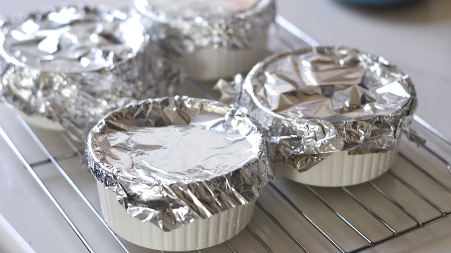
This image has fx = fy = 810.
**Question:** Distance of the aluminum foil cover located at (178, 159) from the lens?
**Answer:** 47.1 cm.

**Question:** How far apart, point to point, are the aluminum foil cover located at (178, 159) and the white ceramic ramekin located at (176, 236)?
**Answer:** ~4.8 cm

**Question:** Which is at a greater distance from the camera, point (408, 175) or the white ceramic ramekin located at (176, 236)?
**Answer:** Point (408, 175), it's more distant.

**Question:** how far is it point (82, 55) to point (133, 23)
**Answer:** I get 6.2 cm.

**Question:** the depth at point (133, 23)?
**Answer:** It's about 60.7 cm away.

